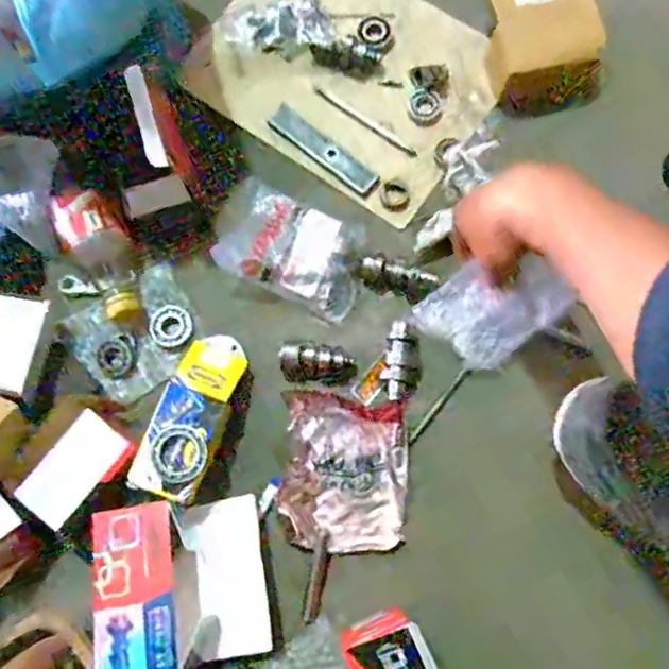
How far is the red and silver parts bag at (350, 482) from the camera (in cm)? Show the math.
Opposite edges: (331, 390), (331, 555)
Real size: about 14.5 cm
Size in the image = 555 - 390 = 165 px
Focal length: about 610 px
Distance from the camera = focal length * real size / size in the image = 610 * 14.5 / 165 = 53.6 cm
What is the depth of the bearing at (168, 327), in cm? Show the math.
Opposite edges: (148, 327), (194, 327)
Real size: about 4.4 cm
Size in the image = 194 - 148 = 46 px
Distance from the camera = focal length * real size / size in the image = 610 * 4.4 / 46 = 58.3 cm
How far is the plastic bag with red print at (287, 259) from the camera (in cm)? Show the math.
Opposite edges: (218, 219), (357, 287)
Real size: about 14.3 cm
Size in the image = sqrt((357 - 218)^2 + (287 - 219)^2) = 155 px
Distance from the camera = focal length * real size / size in the image = 610 * 14.3 / 155 = 56.3 cm
